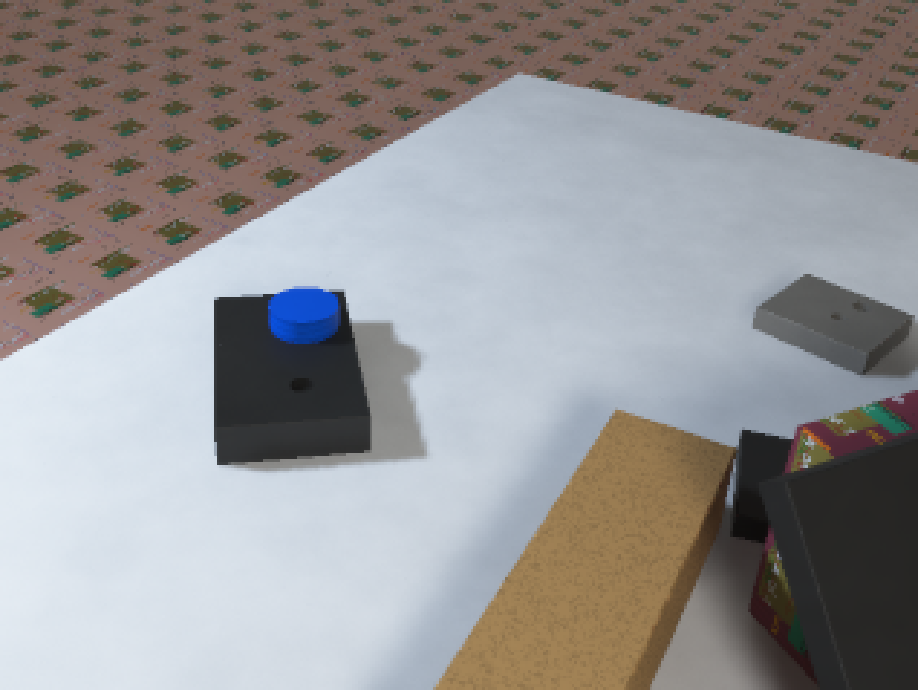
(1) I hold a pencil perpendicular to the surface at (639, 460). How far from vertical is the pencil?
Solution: ~0°
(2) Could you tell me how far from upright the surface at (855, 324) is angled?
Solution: ~88°
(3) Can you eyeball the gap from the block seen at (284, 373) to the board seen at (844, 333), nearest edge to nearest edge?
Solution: ~9.7 inches
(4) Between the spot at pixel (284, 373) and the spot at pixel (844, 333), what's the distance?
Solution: ~12.8 inches
